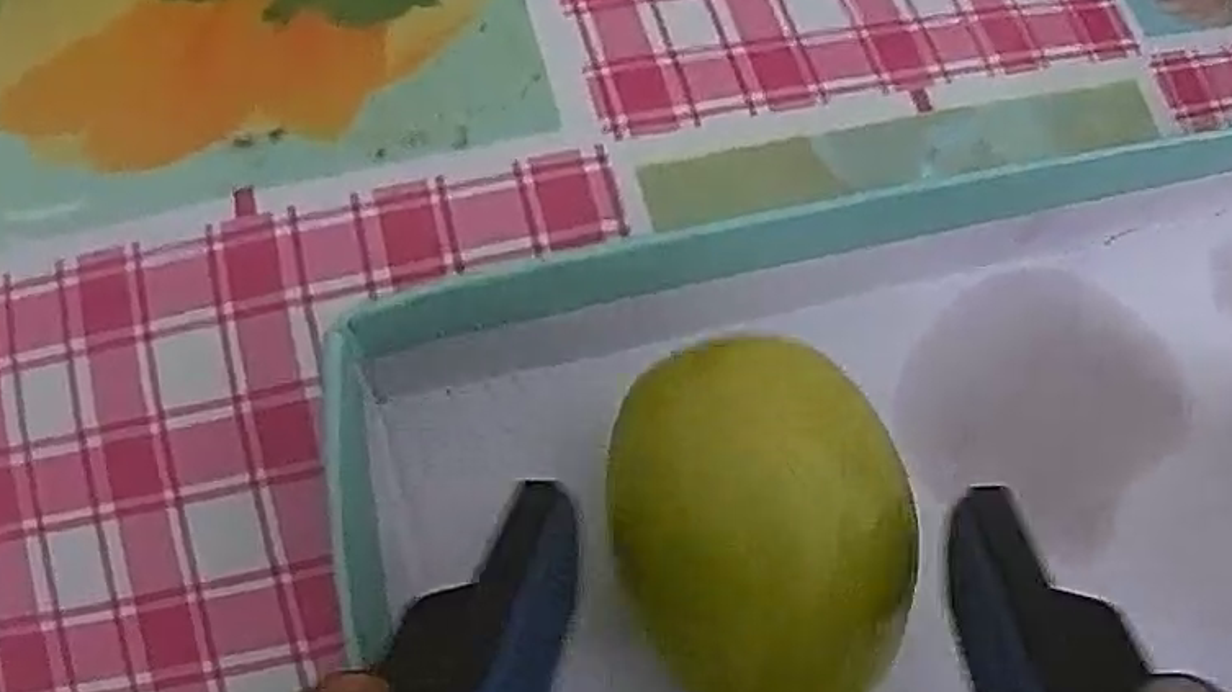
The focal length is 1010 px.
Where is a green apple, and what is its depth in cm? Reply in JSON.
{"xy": [758, 525], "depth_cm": 10.7}
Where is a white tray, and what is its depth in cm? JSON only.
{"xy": [472, 308], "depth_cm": 12.8}
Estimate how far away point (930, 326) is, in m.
0.169
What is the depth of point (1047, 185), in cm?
16.2
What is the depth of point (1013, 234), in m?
0.171
